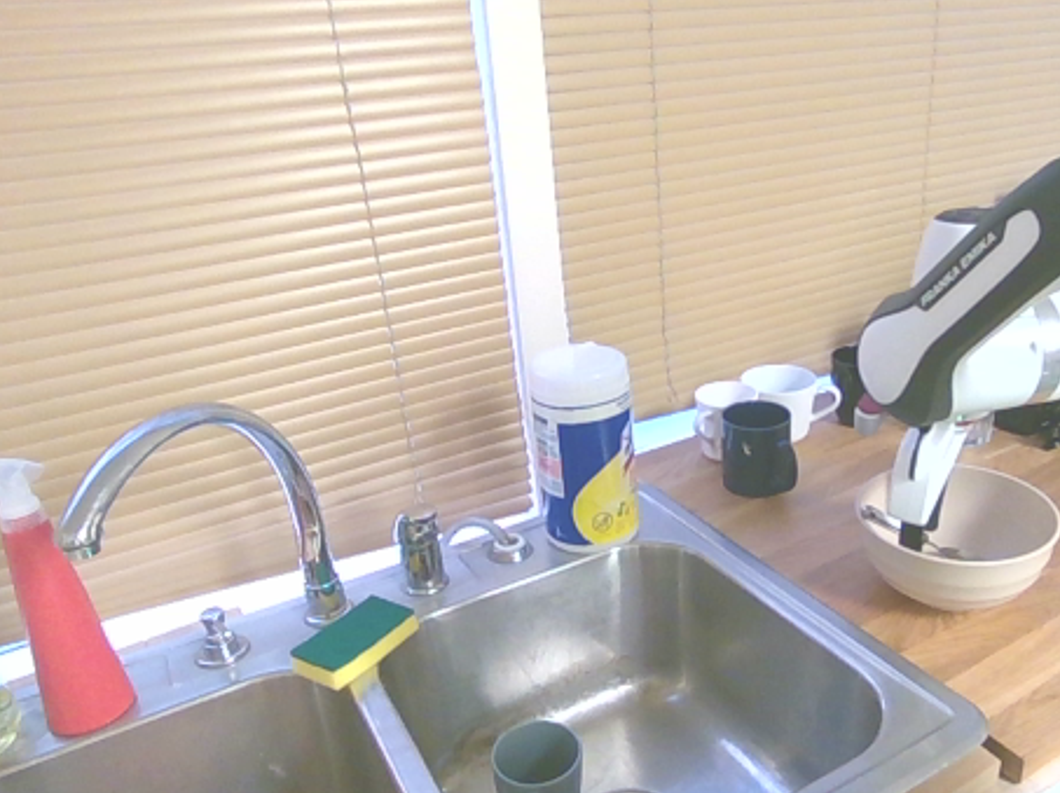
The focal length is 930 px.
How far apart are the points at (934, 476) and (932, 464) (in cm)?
1.2
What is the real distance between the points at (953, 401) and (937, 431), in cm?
13.3
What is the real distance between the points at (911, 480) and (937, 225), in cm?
21.3
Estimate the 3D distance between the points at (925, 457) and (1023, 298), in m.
0.235
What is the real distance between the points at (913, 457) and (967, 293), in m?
0.205
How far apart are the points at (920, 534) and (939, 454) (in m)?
0.112
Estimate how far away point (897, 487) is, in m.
0.795
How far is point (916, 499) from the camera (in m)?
0.790
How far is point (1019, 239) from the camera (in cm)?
55.5
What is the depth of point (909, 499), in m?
0.793
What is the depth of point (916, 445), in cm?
76.5
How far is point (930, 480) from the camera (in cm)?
77.9
